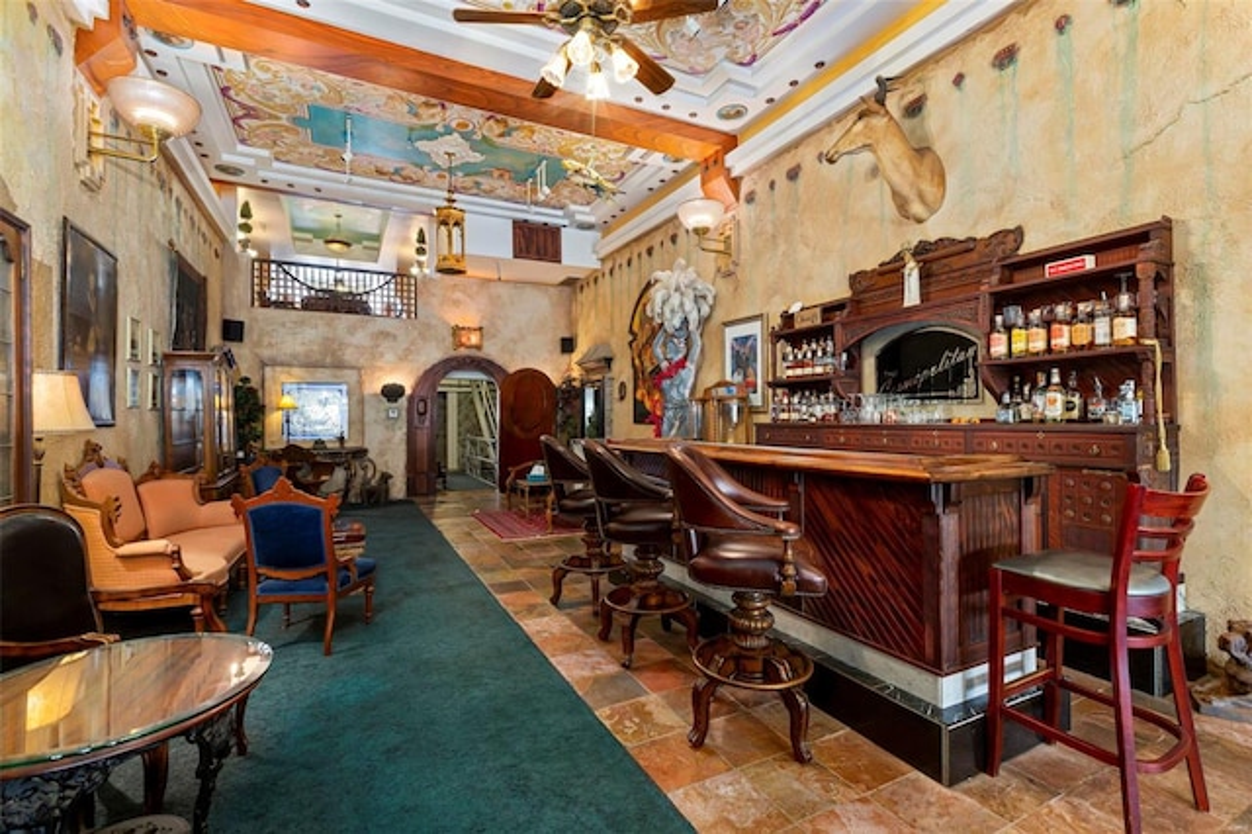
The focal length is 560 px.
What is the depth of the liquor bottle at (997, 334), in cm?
353.7
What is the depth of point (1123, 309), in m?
2.96
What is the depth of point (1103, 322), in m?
3.06
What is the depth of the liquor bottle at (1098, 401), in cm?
310.6
